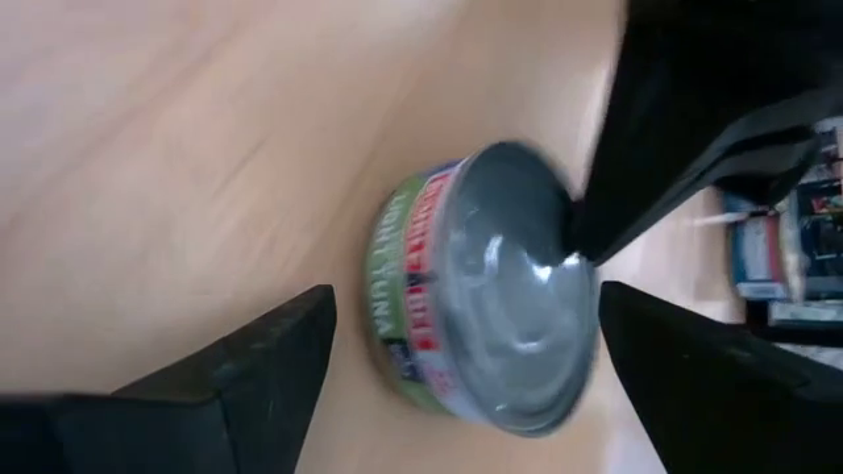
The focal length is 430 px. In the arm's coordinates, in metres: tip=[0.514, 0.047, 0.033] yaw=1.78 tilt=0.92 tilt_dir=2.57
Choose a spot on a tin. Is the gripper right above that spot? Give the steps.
Tin: at (481, 290)
Going straight down, the gripper lands at: (456, 311)
Error right in the image ≈ 0.011 m
Error up in the image ≈ 0.007 m
Image right, in the arm's axes = (cos(yaw), sin(yaw)) = (cos(1.78), sin(1.78)) = (-0.208, 0.978)
Image up, in the arm's axes = (-sin(yaw), cos(yaw)) = (-0.978, -0.208)
Move = error right × image right + error up × image up = 0.011 × (-0.208, 0.978) + 0.007 × (-0.978, -0.208) = (-0.009, 0.009) m
New position = tip + move = (0.514, 0.047) + (-0.009, 0.009) = (0.505, 0.056) m
Length of the move = √((-0.009)² + 0.009²) = 0.013 m
Lined up (within 0.02 m)? 0.013 < 0.02, so yes
